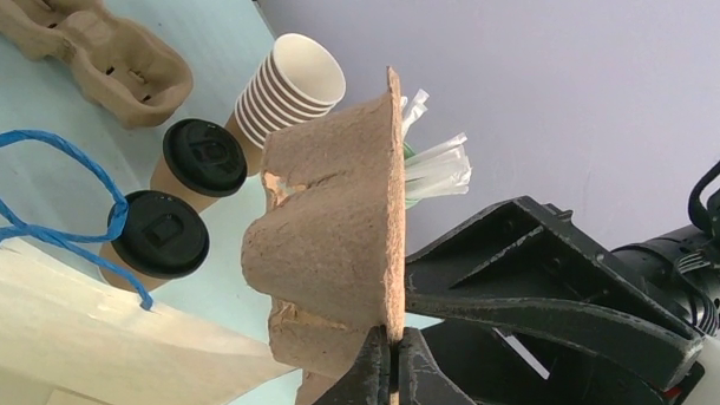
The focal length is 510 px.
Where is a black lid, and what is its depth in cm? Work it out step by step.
Location: (202, 150)
Edges: (173, 125), (237, 189)
Size in pixels = √((237 - 173)² + (189 - 125)²) = 91 px
Physical size ≈ 9.0 cm
Distance = focal length · physical size / size in pixels = 510 · 9.0 / 91 = 50.4 cm
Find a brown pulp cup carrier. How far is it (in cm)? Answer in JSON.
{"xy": [132, 78], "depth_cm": 58.2}
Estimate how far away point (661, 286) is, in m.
0.224
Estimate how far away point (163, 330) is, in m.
0.301
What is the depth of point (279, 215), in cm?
16.3
